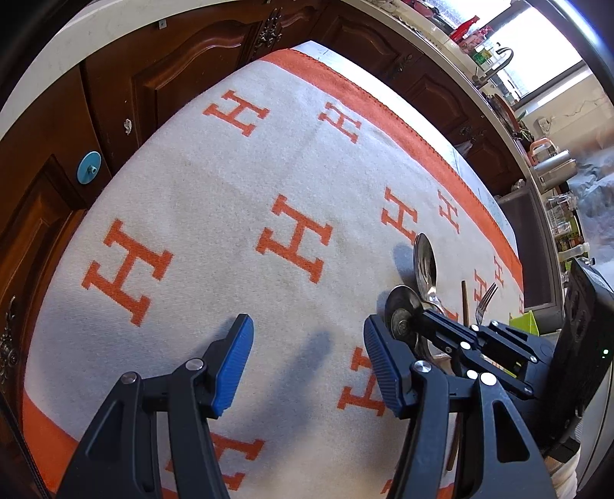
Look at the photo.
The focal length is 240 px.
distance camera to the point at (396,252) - 190 millimetres
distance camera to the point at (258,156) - 157 millimetres
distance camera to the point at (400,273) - 185 millimetres
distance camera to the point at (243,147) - 154 millimetres
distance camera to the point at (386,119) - 257 millimetres
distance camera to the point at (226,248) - 131 millimetres
